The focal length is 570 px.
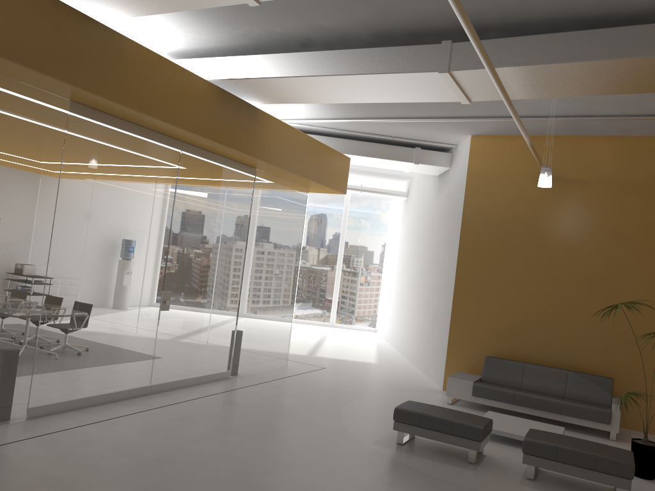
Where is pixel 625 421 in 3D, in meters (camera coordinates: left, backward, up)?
(-4.52, -8.59, -2.67)

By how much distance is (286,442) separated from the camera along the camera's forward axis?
5996mm

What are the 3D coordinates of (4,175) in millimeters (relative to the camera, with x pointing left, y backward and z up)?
(3016, -5291, 653)

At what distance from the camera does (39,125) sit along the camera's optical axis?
5.56 metres

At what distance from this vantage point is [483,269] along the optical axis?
9723mm

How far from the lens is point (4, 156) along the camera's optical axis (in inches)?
208

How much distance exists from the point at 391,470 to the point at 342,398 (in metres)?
2.81

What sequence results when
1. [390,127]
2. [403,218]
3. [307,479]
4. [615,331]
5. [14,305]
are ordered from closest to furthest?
1. [307,479]
2. [14,305]
3. [615,331]
4. [390,127]
5. [403,218]

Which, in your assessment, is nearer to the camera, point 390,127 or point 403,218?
point 390,127

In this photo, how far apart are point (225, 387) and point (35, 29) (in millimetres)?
5186

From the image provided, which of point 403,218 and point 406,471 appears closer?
point 406,471

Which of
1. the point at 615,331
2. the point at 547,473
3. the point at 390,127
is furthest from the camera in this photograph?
the point at 390,127

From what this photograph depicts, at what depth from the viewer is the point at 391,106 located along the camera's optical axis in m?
8.87

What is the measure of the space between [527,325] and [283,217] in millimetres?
4449

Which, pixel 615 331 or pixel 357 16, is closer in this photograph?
pixel 357 16

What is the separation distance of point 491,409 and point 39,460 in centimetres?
644

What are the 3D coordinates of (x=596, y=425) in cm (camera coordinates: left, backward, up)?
(-372, -784, -249)

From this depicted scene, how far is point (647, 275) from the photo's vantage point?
8.62 metres

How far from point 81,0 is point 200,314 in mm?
4266

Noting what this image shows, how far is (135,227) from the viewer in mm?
6797

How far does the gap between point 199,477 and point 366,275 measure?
13385 millimetres

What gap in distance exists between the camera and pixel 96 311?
6398mm

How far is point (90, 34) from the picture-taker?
17.7ft
